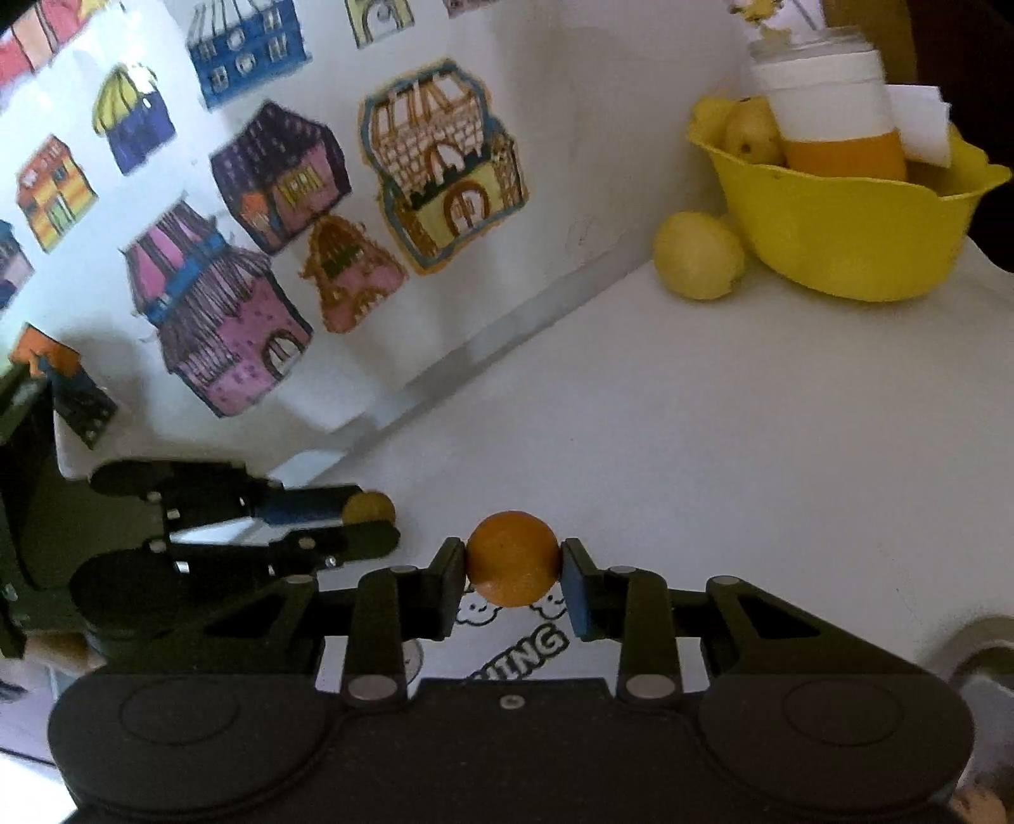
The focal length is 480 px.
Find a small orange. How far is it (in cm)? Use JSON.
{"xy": [512, 553], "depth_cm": 13.9}
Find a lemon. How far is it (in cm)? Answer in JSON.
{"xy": [698, 255], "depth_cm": 24.6}
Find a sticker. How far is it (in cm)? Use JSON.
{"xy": [442, 156], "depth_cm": 21.3}
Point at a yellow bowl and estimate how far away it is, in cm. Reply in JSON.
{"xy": [860, 238], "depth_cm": 17.8}
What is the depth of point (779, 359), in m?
0.226
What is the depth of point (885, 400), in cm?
18.4
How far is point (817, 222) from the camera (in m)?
0.188
